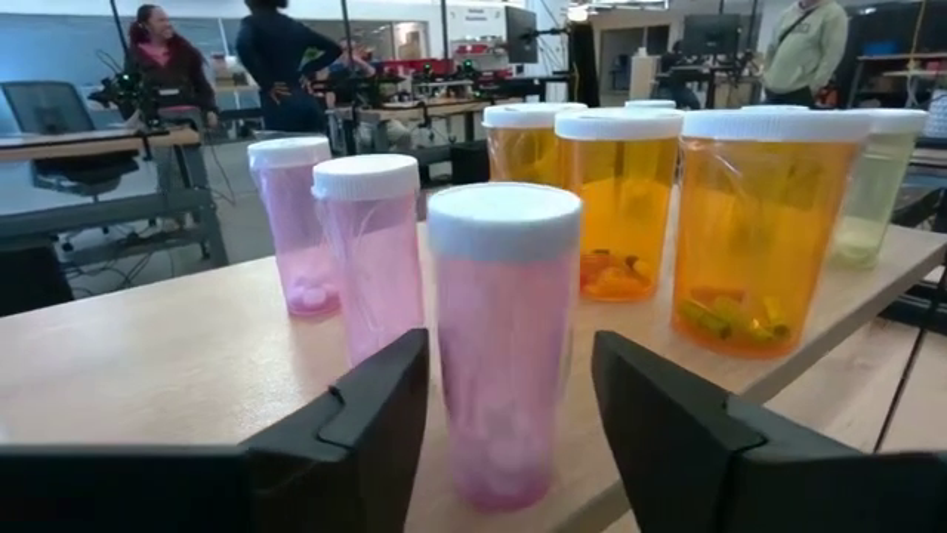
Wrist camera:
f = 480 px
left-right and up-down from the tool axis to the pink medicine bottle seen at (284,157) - 0.07 m to the left, then 0.04 m up
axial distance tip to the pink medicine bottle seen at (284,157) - 0.06 m
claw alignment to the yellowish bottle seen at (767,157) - 0.07 m to the right, then 0.04 m up
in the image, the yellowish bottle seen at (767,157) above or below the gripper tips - above
